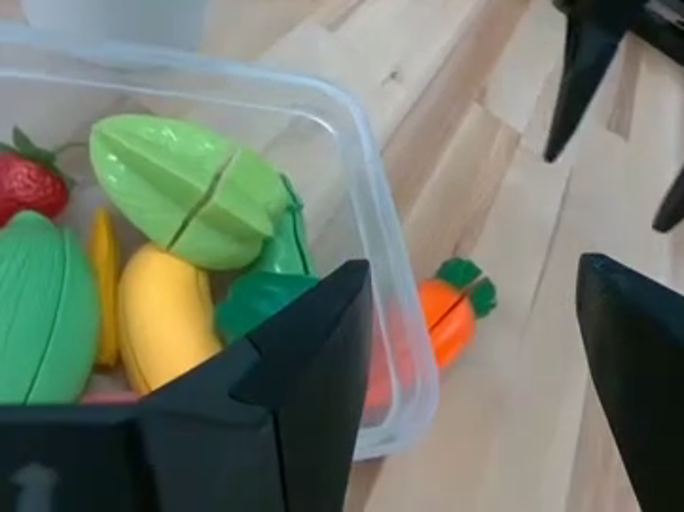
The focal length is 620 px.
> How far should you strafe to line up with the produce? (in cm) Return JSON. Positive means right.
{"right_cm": -10.5}
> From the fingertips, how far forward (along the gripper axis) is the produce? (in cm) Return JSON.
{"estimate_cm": 10.4}
